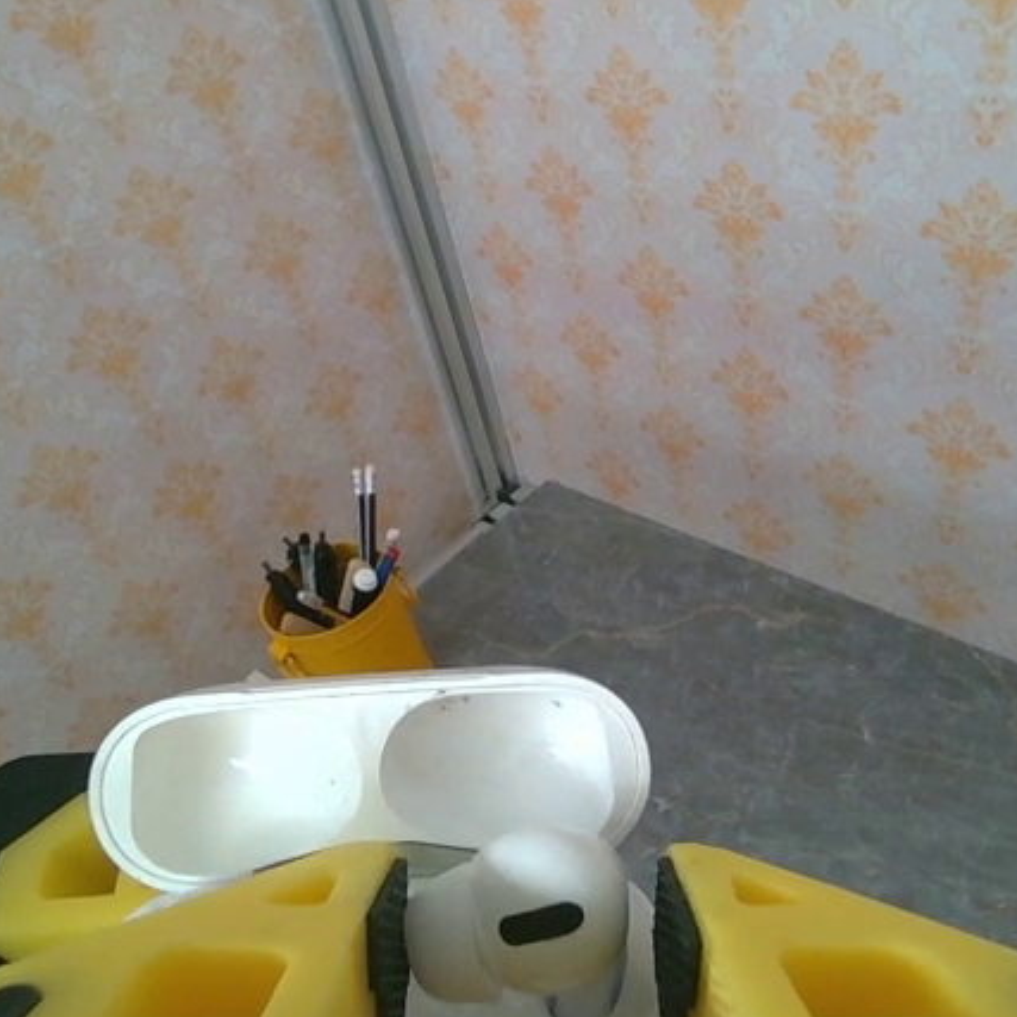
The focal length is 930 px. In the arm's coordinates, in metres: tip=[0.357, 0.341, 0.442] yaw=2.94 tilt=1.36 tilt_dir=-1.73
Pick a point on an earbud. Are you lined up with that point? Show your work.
Earbud: pixel (529, 920)
Spot straight below the gripper: (534, 887)
Offset right in the picture ≈ 0.000 m
Offset up in the picture ≈ -0.007 m
Picture right, in the arm's axes = (cos(yaw), sin(yaw)) = (cos(2.94), sin(2.94)) = (-0.980, 0.200)
Picture up, in the arm's axes = (-sin(yaw), cos(yaw)) = (-0.200, -0.980)
Move = offset right × picture right + offset up × picture up = 0.000 × (-0.980, 0.200) + (-0.007) × (-0.200, -0.980) = (0.001, 0.007) m
Goal = tip + move = (0.357, 0.341) + (0.001, 0.007) = (0.358, 0.348) m
Length of the move = √(0.001² + 0.007²) = 0.007 m
Lined up (within 0.02 m)? 0.007 < 0.02, so yes
